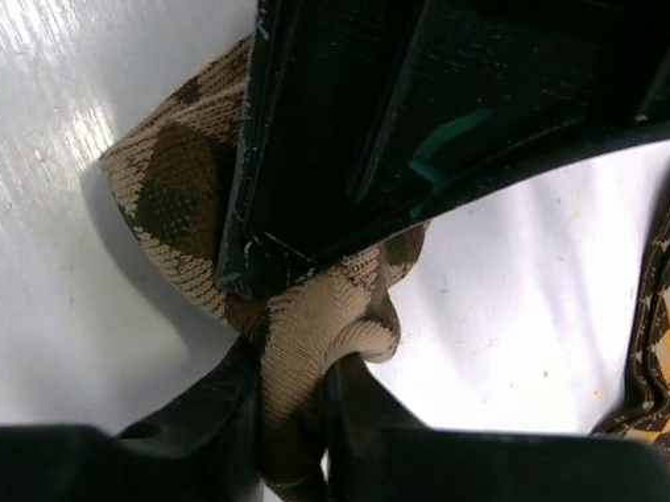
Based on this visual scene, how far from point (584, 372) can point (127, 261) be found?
21.7 cm

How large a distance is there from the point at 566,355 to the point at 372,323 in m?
0.156

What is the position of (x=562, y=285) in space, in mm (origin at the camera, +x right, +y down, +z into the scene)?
(104, 16, 239)

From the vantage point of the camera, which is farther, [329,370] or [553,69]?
[329,370]

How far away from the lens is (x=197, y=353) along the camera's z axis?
0.491 feet

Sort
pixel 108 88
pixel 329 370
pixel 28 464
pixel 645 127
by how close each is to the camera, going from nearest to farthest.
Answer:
pixel 28 464 → pixel 645 127 → pixel 329 370 → pixel 108 88

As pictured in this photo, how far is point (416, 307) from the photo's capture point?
193 mm

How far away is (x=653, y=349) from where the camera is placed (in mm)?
265

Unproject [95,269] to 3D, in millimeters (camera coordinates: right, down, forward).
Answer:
(-63, 5, 134)

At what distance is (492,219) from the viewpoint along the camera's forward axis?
0.699ft

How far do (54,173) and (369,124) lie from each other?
0.084 metres

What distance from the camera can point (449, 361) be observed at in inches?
8.00

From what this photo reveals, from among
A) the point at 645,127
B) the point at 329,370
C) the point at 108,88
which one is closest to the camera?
the point at 645,127

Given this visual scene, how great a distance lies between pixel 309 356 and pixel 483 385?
0.415 ft

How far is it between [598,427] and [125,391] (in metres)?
0.230

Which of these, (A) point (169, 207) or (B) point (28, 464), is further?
(A) point (169, 207)

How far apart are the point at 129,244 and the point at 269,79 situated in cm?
7.1

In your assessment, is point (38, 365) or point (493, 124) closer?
point (493, 124)

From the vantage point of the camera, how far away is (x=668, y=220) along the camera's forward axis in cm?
26.9

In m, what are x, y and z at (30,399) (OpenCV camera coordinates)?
(-0.077, 0.038, 0.127)

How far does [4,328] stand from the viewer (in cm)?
12.3

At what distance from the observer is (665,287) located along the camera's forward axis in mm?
268

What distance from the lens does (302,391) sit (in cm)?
11.0
